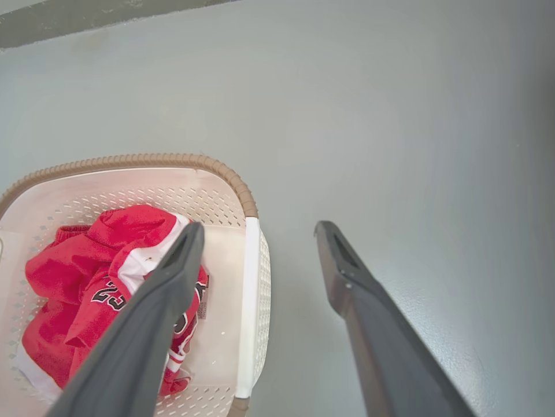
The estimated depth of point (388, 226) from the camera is 32.6 centimeters.
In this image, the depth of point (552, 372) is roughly 25.5 centimeters.
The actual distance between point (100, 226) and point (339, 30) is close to 44.2 centimeters.
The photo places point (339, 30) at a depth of 44.7 centimeters.
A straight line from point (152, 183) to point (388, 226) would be 25.8 centimeters long.
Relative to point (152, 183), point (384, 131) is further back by 8.9 centimeters.
